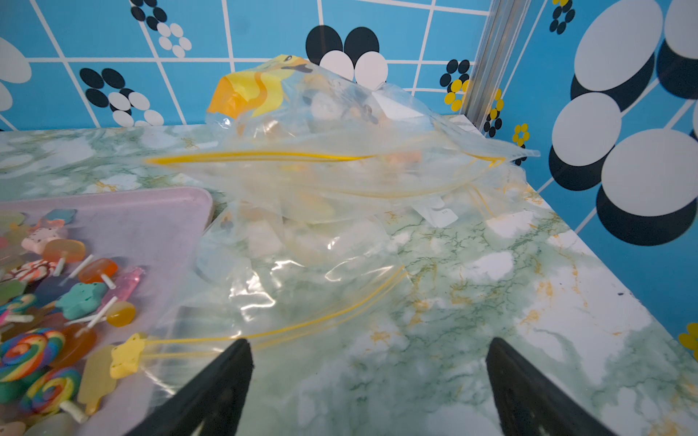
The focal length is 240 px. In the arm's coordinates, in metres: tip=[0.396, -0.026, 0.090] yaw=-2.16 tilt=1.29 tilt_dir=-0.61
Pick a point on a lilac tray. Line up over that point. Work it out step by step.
Lilac tray: at (144, 227)
Where the gripper would land: (355, 403)
Error right in the picture: about -0.198 m
Error up in the picture: about 0.119 m
Picture right, in the arm's axes = (cos(yaw), sin(yaw)) = (cos(-2.16), sin(-2.16)) = (-0.556, -0.831)
Picture up, in the arm's axes = (-sin(yaw), cos(yaw)) = (0.831, -0.556)
Move = error right * picture right + error up * picture up = -0.198 * (-0.556, -0.831) + 0.119 * (0.831, -0.556) = (0.209, 0.098) m
Goal = tip + move = (0.396, -0.026) + (0.209, 0.098) = (0.605, 0.072) m
Distance to move = sqrt(0.209^2 + 0.098^2) = 0.231 m
Already lined up (within 0.02 m)? 0.231 >= 0.02, so no
